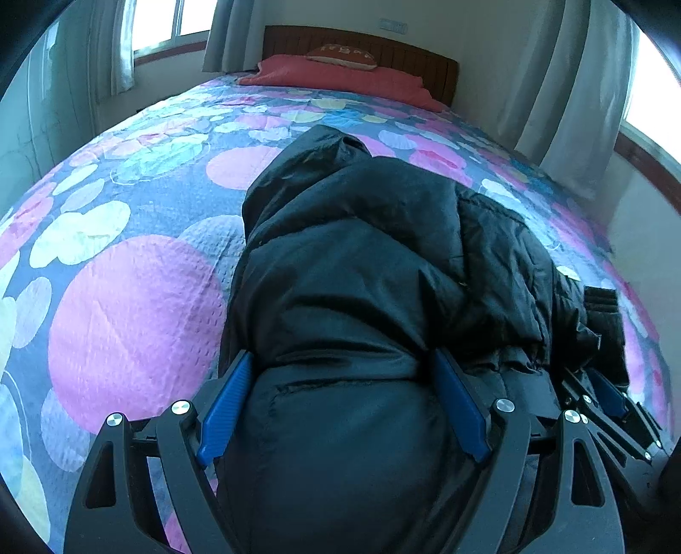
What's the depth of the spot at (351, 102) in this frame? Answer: 0.717 m
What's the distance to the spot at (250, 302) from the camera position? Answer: 0.107 m
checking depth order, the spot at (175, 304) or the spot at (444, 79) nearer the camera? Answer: The spot at (175, 304)
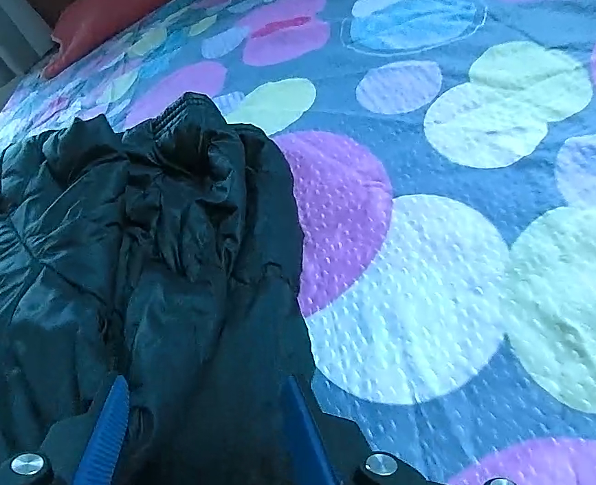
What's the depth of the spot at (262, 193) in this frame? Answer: 0.234 m
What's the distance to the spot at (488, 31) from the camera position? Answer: 0.335 m
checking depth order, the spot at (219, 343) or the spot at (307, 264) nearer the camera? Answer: The spot at (219, 343)
